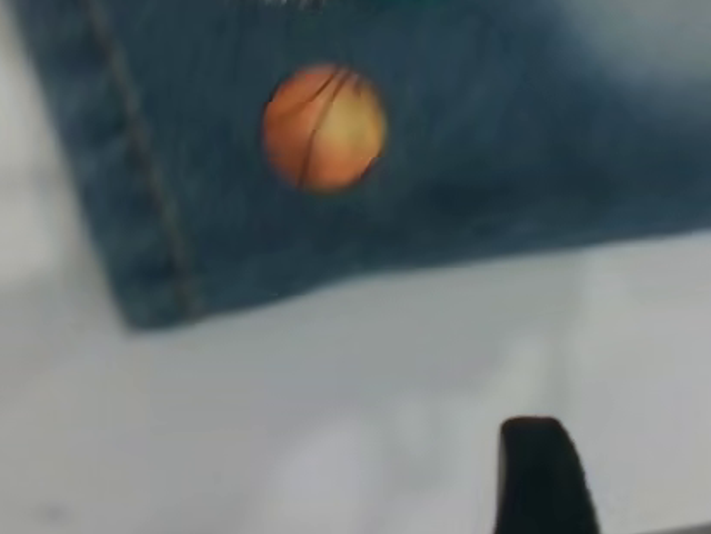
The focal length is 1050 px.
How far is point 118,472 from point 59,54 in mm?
91

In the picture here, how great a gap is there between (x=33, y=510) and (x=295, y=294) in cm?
7.4

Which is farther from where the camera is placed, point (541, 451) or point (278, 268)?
point (278, 268)

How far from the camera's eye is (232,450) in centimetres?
23.8

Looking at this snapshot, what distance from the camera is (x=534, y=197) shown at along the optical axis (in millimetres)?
236

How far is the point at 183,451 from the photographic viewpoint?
0.237 m

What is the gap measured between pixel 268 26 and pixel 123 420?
3.60 inches

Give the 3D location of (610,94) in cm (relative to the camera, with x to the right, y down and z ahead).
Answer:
(5.7, -3.9, 23.5)

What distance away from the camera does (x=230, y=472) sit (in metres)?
0.238

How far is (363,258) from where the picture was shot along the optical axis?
0.233 metres

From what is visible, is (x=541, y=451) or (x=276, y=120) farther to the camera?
(x=276, y=120)

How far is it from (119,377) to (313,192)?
0.059 m

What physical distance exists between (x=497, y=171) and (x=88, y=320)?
0.095 metres

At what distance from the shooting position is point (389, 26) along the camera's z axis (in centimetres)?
22.7

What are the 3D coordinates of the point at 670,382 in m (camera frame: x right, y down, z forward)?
(0.074, 0.027, 0.247)

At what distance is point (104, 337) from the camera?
23.2 cm

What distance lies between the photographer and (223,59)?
0.224 metres

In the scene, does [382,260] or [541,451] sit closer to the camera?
[541,451]

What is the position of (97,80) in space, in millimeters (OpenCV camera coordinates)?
(-54, -39, 222)

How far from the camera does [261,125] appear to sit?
0.743 ft

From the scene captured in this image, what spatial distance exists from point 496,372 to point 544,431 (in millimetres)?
121
